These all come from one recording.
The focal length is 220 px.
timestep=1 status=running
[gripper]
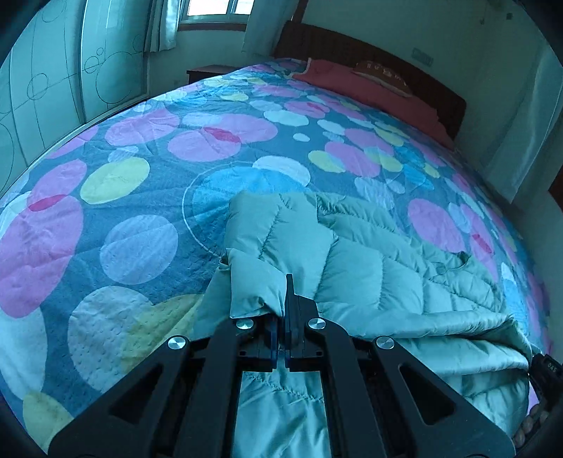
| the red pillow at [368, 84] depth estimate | 90.7 centimetres |
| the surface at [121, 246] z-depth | 16.1 centimetres |
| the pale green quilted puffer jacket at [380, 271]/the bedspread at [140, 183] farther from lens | the bedspread |
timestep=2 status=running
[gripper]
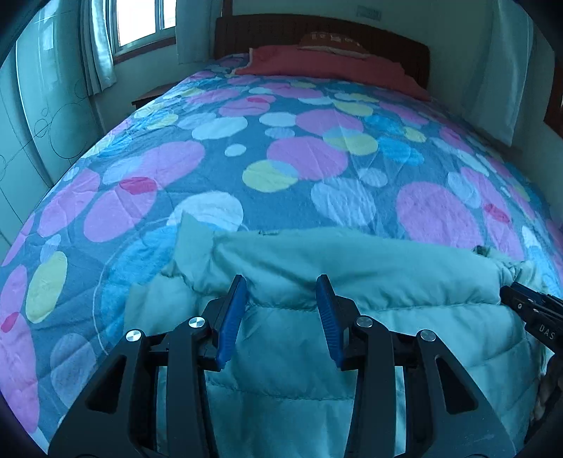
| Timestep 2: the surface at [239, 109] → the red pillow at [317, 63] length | 65.3 centimetres |
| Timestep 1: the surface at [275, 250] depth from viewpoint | 15.5 centimetres |
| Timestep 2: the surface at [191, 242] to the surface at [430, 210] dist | 27.7 centimetres |
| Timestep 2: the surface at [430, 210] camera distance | 23.6 centimetres |
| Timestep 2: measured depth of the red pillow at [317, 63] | 79.0 centimetres |
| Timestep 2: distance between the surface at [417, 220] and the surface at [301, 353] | 20.4 centimetres |
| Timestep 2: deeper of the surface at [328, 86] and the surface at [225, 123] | the surface at [328, 86] |
